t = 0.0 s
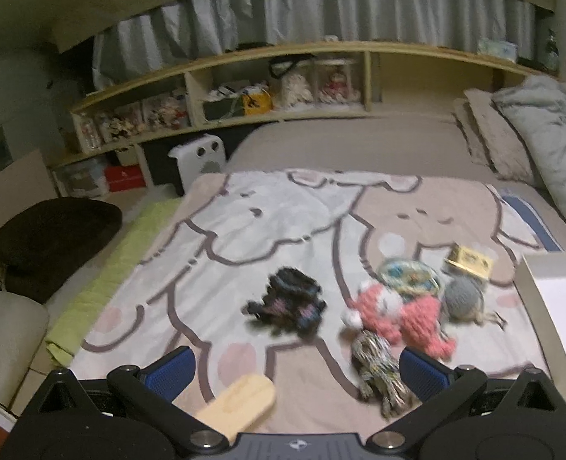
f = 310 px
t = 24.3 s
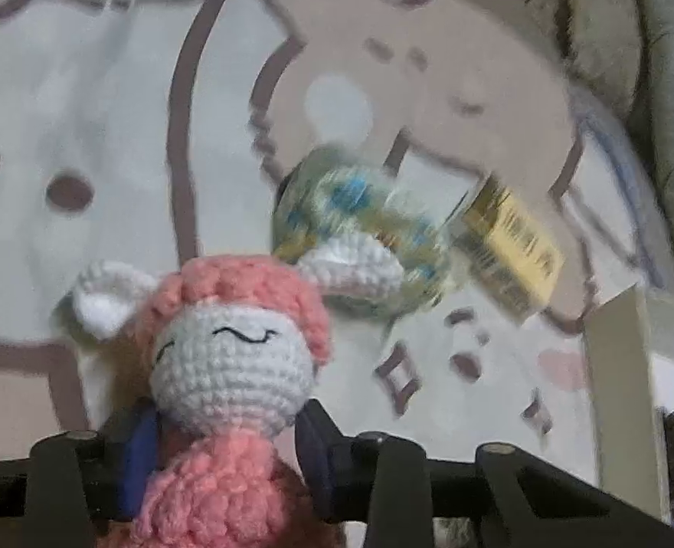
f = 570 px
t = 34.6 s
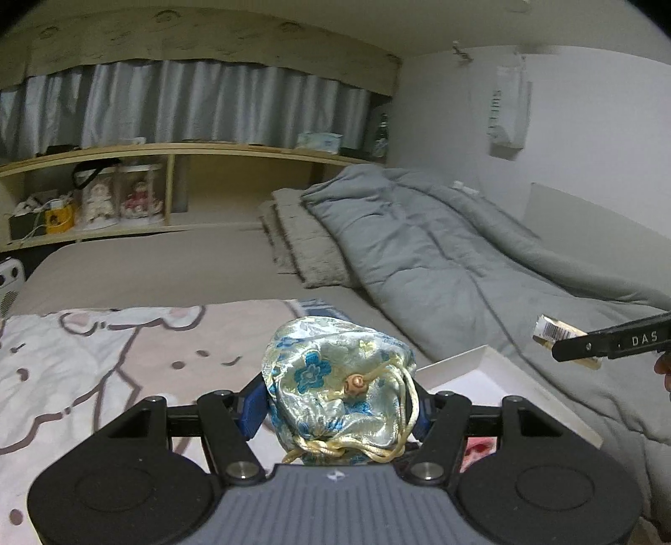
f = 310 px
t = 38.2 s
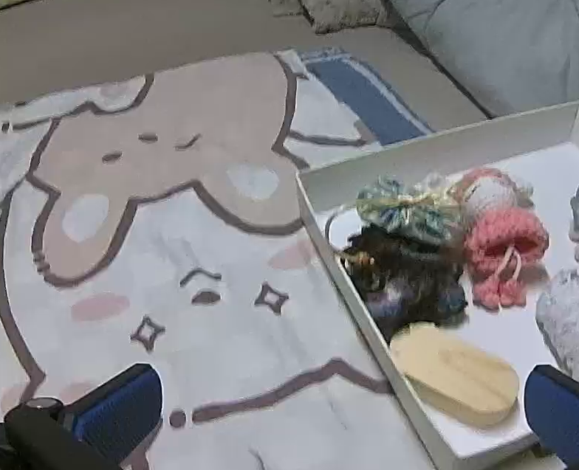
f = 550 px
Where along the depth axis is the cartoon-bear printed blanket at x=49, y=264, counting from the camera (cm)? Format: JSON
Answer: {"estimate_cm": 45.4}
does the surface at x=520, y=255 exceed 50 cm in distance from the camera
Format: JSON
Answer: {"estimate": false}
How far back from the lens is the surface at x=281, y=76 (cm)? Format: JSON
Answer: {"estimate_cm": 65.4}
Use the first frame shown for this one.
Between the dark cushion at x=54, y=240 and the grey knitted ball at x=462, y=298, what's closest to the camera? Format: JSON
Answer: {"estimate": "grey knitted ball"}
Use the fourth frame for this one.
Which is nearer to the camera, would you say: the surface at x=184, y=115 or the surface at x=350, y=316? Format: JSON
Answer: {"estimate": "surface at x=350, y=316"}
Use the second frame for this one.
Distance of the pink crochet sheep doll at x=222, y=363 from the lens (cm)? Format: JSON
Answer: {"estimate_cm": 12.6}
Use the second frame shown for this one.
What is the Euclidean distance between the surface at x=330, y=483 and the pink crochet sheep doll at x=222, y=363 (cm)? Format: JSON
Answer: {"estimate_cm": 3.8}
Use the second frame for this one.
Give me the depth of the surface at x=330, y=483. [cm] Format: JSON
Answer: {"estimate_cm": 10.4}
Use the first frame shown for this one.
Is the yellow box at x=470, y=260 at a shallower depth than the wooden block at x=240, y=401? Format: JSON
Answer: {"estimate": false}
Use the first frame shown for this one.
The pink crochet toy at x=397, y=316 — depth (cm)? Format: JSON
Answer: {"estimate_cm": 31.8}
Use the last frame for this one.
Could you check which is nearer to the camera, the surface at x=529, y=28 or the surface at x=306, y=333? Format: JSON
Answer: {"estimate": "surface at x=306, y=333"}
